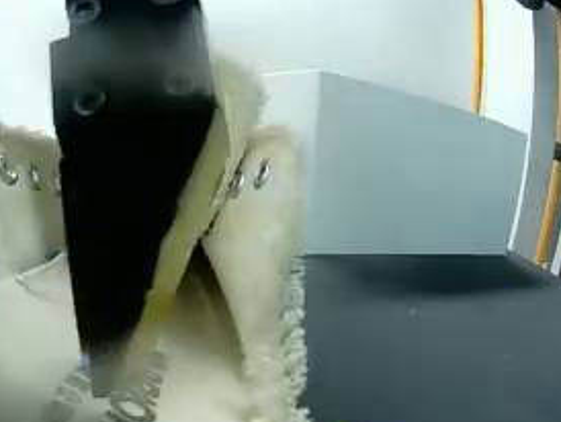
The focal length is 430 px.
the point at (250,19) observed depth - 1.454 meters.
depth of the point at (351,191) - 0.345 meters.
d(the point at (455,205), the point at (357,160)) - 0.133 meters.
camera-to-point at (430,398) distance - 0.176 meters.
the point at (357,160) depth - 0.339 meters.
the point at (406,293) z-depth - 0.295 meters.
